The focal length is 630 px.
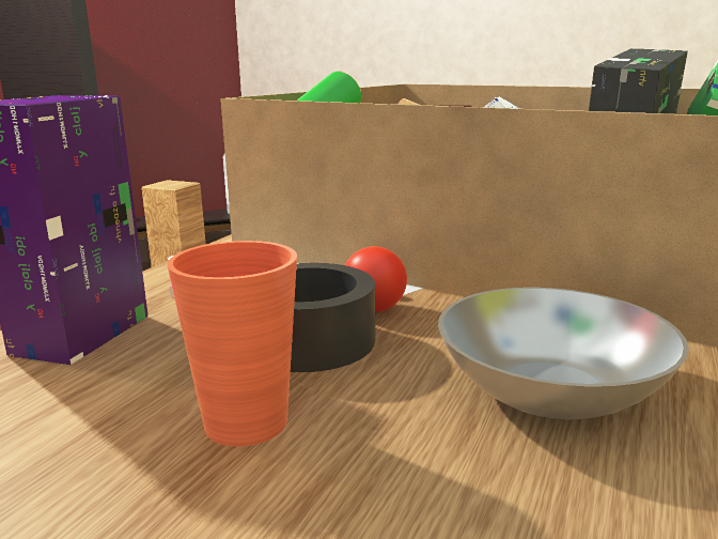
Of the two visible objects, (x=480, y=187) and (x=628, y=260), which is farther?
(x=480, y=187)

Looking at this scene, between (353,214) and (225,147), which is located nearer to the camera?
(353,214)

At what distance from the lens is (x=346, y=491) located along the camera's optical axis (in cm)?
32.6

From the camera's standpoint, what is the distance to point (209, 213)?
2.681 m

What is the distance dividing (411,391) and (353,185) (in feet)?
0.858

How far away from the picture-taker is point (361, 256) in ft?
1.745

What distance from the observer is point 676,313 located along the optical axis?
1.599 feet

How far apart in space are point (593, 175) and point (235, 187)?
38.7cm

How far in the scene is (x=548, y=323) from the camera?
0.469 m

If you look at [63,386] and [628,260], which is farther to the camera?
[628,260]

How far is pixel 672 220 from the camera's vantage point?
0.471 m

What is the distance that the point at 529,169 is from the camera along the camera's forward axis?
520 mm

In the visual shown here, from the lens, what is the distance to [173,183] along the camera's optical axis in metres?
2.221

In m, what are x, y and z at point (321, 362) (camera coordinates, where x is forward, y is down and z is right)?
(0.449, 0.065, -0.027)

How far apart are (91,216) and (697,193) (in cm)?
44.4

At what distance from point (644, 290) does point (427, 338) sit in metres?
0.175

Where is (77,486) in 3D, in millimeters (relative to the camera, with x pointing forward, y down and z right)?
(334, 113, -147)
